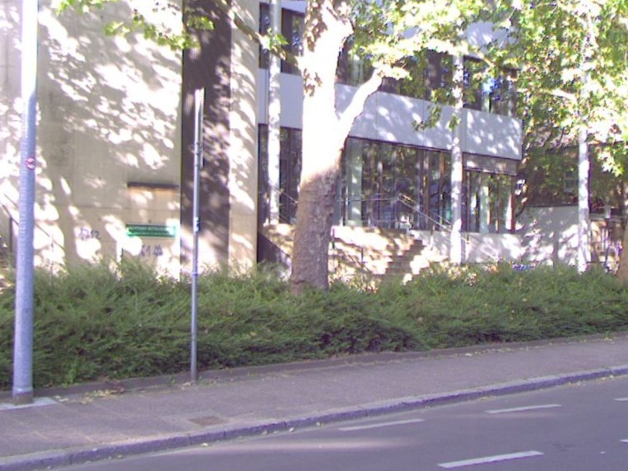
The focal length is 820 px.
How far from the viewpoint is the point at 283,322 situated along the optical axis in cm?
1062

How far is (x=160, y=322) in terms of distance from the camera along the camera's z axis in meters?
9.55

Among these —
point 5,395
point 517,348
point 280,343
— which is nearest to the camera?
point 5,395

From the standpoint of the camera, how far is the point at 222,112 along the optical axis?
63.4 ft

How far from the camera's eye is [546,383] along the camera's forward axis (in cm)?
1045

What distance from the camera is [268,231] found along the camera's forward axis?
21.0 meters

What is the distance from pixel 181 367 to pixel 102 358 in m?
0.94

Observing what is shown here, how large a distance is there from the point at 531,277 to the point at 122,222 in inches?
338

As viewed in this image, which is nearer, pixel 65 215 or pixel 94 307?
pixel 94 307

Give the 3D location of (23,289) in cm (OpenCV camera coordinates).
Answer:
(-351, 62, 981)

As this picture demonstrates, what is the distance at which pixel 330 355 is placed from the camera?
10.8 m

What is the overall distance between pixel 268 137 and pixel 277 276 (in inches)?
356

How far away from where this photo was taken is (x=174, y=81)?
1847 centimetres

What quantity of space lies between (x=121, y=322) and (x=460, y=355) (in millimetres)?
5192

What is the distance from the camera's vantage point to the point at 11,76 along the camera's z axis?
1652 cm

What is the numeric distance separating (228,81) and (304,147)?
28.1 ft

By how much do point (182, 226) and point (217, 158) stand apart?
6.01ft

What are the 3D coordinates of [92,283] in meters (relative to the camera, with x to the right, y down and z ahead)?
(-2.79, 0.58, 10.26)

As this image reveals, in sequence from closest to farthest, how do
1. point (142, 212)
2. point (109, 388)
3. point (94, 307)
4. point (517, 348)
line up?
point (109, 388), point (94, 307), point (517, 348), point (142, 212)

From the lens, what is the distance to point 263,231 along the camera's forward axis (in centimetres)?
2127

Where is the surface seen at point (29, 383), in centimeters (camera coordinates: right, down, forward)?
(-278, 139, 793)

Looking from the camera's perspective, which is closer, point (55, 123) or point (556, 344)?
point (556, 344)

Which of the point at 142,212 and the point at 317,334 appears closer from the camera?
the point at 317,334
